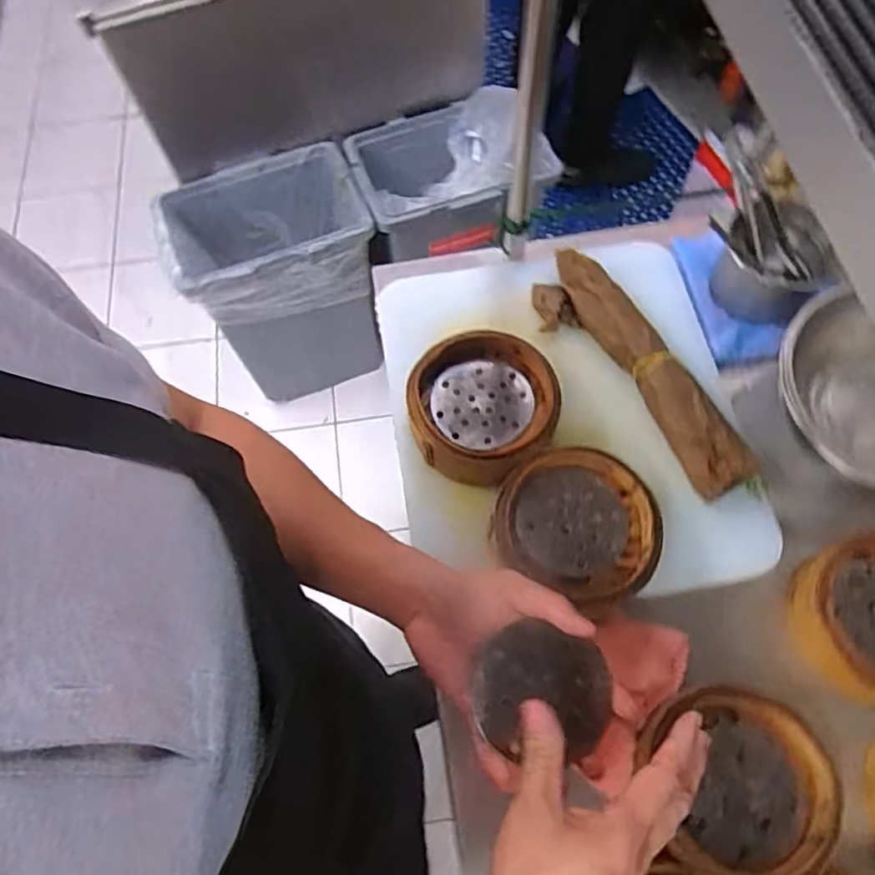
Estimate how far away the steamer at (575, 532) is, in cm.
59.1
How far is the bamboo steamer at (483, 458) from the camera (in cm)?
64.2
